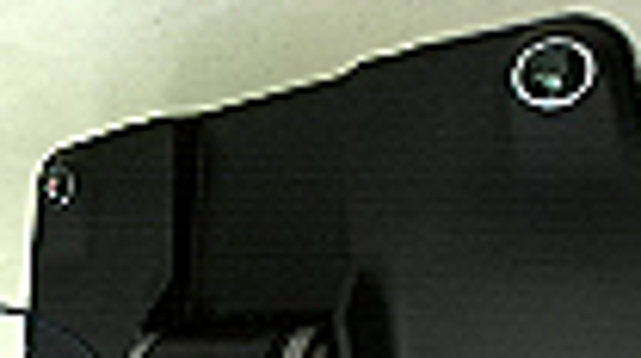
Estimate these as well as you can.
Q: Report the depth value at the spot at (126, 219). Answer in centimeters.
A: 61
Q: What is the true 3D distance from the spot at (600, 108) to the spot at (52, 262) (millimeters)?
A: 588
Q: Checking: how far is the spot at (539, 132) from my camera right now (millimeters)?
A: 472
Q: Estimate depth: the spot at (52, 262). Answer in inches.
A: 25
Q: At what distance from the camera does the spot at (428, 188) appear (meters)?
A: 0.48
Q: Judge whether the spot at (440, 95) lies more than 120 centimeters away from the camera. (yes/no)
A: no
